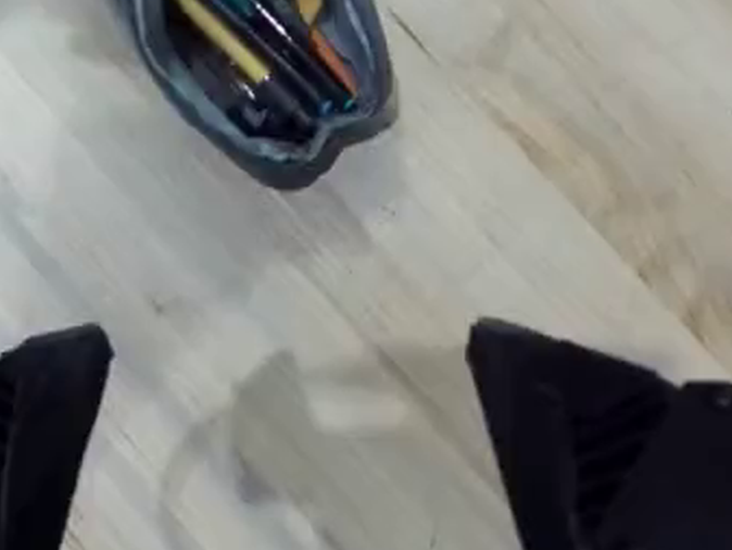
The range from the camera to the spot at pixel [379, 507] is 17.4 inches.
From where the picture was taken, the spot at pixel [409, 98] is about 17.8 inches away.
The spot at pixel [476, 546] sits 17.4 inches from the camera.
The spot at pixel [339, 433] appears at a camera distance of 17.5 inches.
